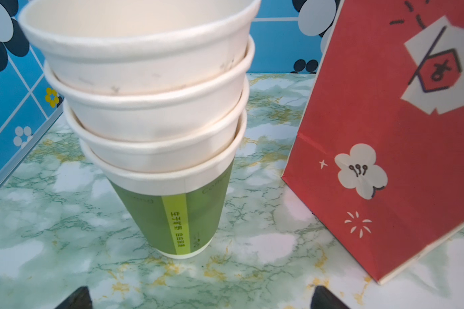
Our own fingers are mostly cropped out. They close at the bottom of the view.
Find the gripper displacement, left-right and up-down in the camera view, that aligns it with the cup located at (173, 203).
1.1 centimeters to the left, then 2.4 centimeters up
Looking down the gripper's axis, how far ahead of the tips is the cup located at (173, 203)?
3.1 centimeters
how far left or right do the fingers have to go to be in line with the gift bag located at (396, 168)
11.9 centimeters to the right
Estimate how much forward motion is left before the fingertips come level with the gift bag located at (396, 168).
5.7 centimeters
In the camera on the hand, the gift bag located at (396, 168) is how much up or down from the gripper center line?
2.7 centimeters up
